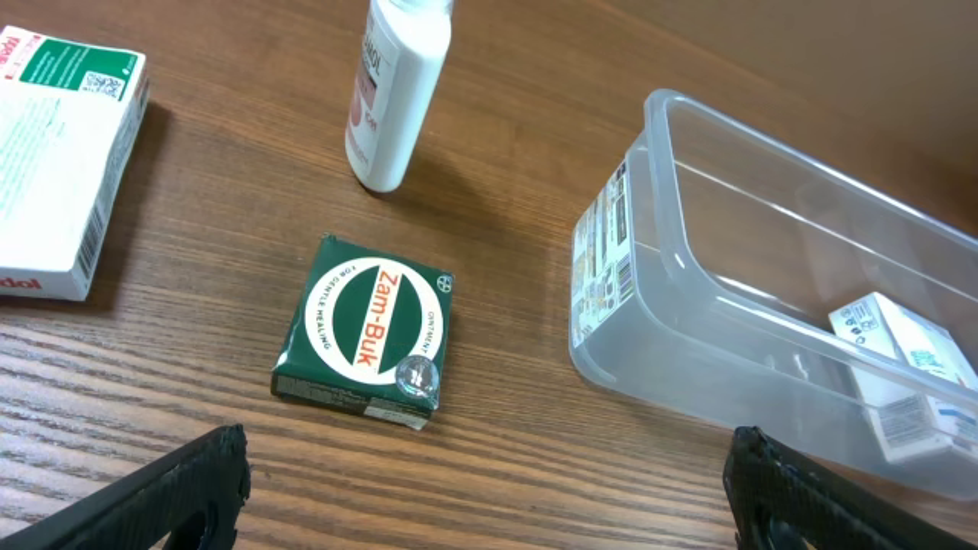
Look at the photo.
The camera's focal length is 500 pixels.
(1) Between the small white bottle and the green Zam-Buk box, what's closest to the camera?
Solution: The green Zam-Buk box.
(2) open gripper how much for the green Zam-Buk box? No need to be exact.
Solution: 6cm.
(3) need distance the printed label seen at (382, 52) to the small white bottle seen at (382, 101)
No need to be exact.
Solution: 2cm.
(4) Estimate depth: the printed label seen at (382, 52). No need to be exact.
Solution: 21cm.
